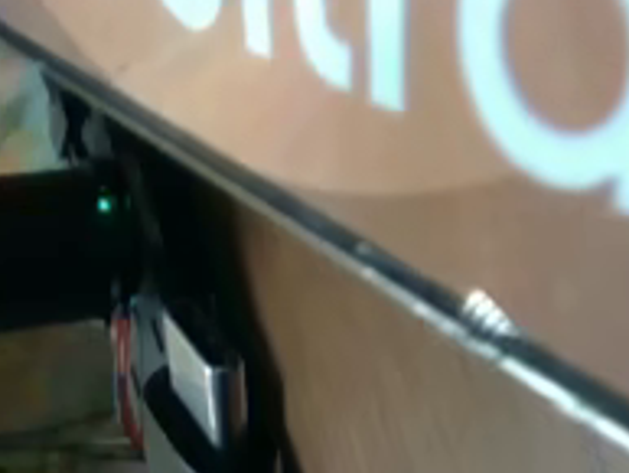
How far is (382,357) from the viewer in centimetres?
30.5

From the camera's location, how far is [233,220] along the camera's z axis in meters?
0.39

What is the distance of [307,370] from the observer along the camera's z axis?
1.143 ft

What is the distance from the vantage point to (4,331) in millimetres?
398

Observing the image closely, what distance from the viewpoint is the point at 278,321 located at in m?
0.36

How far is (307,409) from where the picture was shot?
1.153ft

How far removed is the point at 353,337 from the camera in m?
0.32

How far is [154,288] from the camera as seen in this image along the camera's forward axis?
0.40m
